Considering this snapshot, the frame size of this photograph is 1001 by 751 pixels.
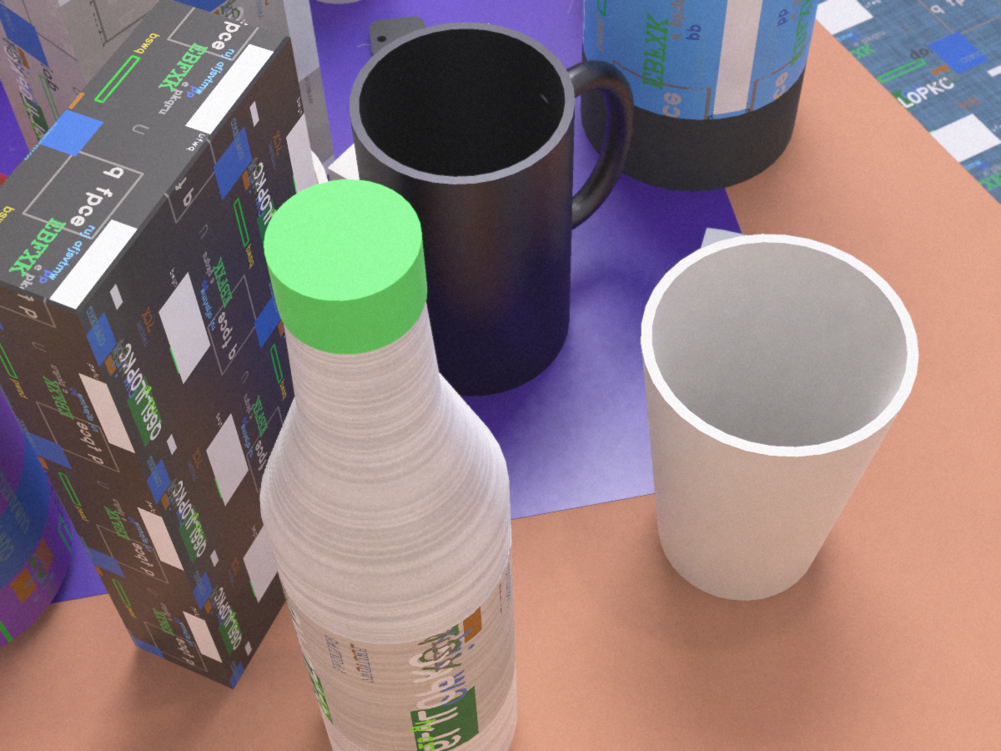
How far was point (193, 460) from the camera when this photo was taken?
1.305 ft

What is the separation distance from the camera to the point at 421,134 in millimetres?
525

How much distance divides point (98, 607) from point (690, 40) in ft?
0.923

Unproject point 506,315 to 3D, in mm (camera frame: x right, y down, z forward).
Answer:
(2, -20, 510)

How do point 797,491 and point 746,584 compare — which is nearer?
point 797,491

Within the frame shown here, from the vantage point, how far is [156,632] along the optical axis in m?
0.470

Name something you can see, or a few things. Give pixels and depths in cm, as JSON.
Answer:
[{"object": "cup", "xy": [769, 381], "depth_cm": 48.9}, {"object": "box", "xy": [161, 324], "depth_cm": 35.6}]

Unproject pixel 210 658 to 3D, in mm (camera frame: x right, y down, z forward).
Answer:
(-89, 87, 467)

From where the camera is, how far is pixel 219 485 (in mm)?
418

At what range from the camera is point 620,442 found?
1.748ft

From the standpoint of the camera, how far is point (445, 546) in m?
0.344

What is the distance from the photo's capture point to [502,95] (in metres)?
0.513

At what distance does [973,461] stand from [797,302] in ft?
0.367

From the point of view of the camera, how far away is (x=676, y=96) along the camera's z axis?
21.97 inches

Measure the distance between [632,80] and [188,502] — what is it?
0.824 ft

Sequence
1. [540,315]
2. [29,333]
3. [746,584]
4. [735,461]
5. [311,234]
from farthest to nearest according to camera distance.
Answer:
[540,315] → [746,584] → [735,461] → [29,333] → [311,234]

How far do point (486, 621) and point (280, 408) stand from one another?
99mm

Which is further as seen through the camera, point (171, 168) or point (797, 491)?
point (797, 491)
